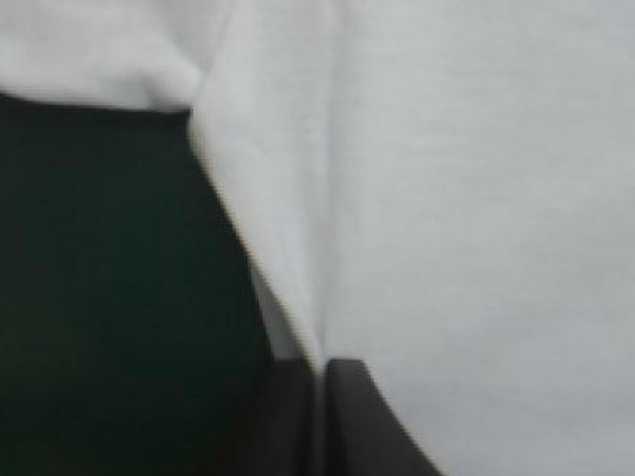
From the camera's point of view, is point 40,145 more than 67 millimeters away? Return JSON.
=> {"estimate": true}
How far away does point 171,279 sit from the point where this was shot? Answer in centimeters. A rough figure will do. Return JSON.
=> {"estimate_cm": 12}
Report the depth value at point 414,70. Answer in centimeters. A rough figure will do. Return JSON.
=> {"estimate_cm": 14}
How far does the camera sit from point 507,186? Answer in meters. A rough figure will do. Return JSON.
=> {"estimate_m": 0.14}
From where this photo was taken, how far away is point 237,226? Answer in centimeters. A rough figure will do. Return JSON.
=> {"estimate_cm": 13}
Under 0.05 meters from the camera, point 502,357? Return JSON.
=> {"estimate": false}
